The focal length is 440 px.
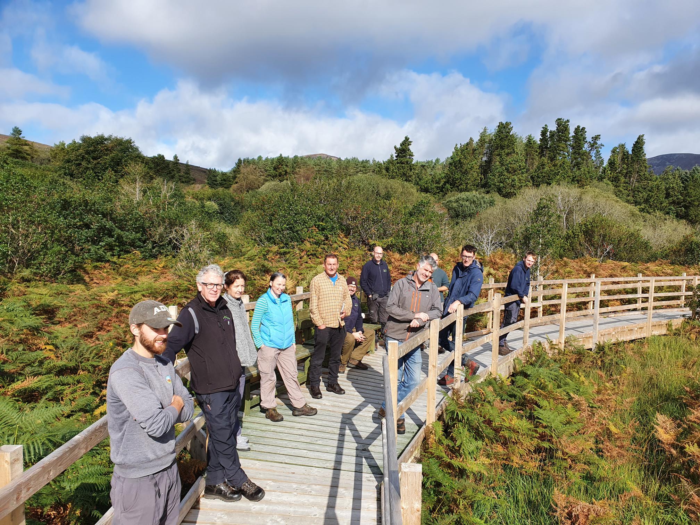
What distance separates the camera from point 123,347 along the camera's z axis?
8.02 meters

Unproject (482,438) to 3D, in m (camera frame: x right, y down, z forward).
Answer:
(1.77, 2.34, 5.79)

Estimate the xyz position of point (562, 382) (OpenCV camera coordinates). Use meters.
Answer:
(3.71, 2.10, 7.60)

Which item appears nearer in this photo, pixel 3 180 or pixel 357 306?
pixel 357 306

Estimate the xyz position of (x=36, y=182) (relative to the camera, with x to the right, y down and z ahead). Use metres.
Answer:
(-12.69, -3.24, 17.64)

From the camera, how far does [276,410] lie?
18.2 ft

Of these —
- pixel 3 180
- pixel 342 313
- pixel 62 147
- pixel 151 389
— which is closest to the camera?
pixel 151 389

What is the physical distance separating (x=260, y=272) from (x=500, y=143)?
43.8 metres

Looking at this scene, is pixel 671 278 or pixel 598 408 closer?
pixel 598 408

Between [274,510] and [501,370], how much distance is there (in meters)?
5.20

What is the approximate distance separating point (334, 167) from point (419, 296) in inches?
2100

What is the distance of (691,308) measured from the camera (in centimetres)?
1316

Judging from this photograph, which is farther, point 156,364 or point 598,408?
point 598,408

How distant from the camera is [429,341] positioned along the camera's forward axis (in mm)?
5047

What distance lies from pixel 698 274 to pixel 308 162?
155 ft

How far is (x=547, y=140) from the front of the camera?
54438mm

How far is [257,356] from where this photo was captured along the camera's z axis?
14.8 ft

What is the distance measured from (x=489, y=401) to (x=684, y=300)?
13752 mm

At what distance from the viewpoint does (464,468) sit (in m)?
5.05

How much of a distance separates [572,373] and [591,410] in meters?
1.33

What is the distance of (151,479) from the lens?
2.59 m

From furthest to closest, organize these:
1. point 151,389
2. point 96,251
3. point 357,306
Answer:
point 96,251 → point 357,306 → point 151,389

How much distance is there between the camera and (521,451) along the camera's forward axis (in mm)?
5598
